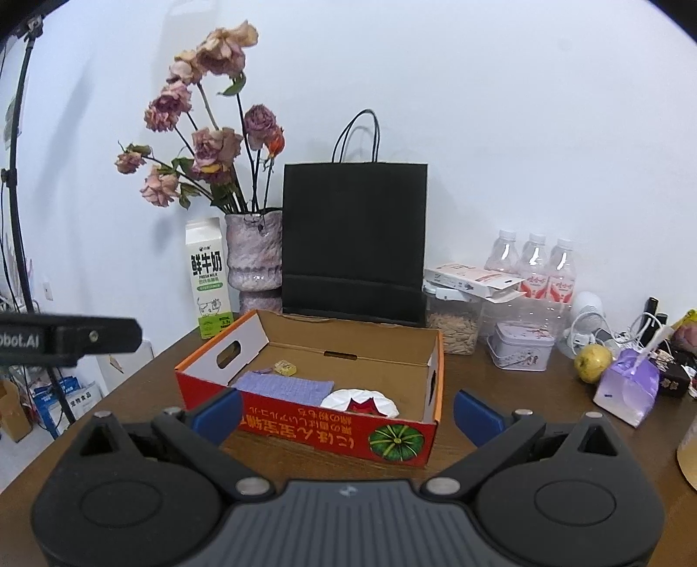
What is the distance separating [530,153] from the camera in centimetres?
48.7

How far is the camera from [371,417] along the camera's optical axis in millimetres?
312

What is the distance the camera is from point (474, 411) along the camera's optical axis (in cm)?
10.9

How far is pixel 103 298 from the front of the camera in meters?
0.92

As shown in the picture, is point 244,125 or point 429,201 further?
point 429,201

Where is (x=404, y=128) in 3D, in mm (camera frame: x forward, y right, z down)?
(534, 105, -352)

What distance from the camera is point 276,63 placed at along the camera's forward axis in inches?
20.71

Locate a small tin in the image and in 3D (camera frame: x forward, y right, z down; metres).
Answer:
(520, 346), at (0.496, 0.292, 0.054)

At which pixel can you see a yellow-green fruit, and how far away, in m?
(592, 356), 0.433 m

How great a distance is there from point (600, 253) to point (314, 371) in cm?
61.6

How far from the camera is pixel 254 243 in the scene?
1.846ft

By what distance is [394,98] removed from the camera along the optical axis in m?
0.51

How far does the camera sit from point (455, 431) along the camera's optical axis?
385 millimetres

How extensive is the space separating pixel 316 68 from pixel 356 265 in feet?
1.40

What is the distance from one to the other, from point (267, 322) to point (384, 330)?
0.694 ft

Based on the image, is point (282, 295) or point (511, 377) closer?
point (511, 377)

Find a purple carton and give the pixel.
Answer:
(627, 385)

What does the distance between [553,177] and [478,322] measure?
0.33m

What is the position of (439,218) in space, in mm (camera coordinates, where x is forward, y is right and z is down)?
(586, 174, -184)

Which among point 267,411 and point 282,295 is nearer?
point 267,411
